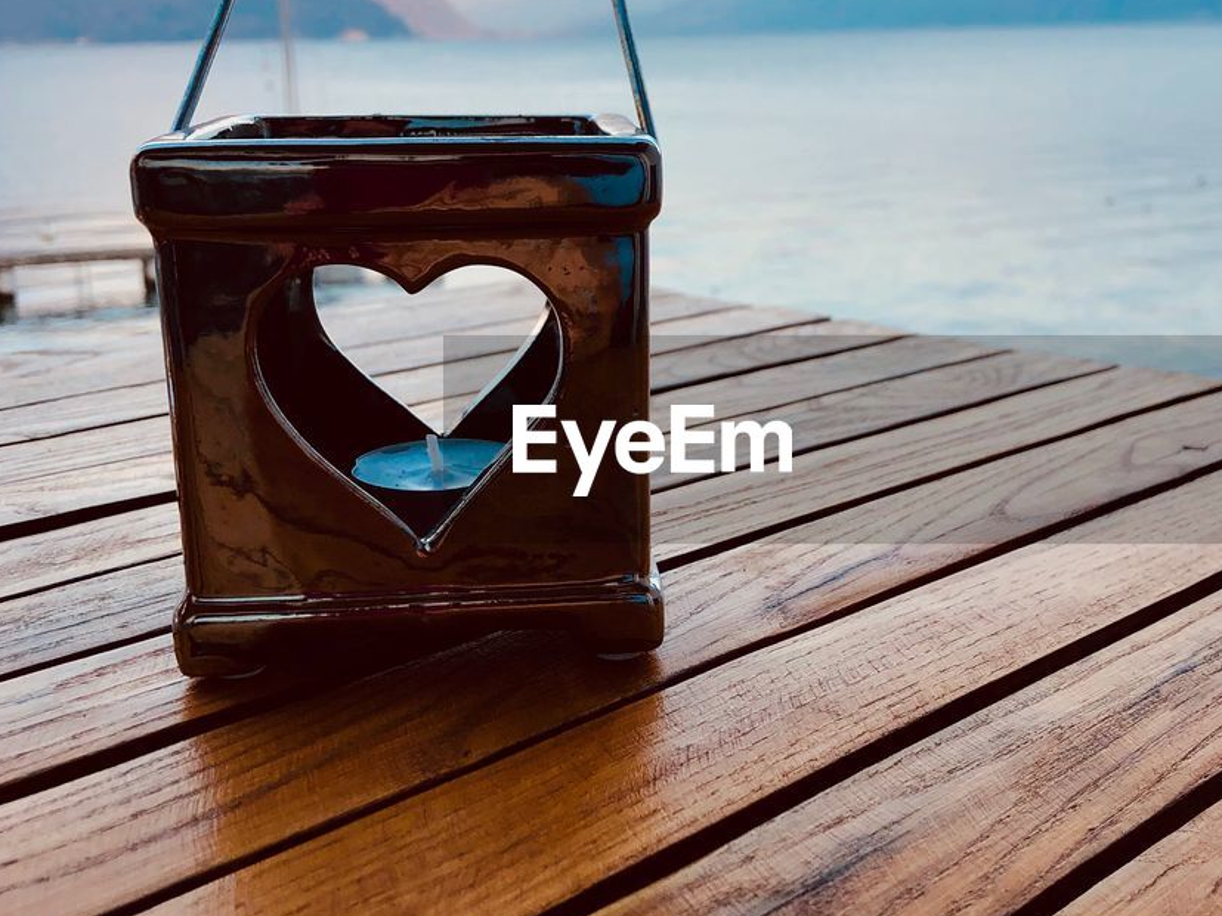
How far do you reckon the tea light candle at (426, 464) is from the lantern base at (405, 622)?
2.2 inches
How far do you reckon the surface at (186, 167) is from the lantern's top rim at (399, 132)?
3.4 inches
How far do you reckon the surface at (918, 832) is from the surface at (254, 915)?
4.8 inches
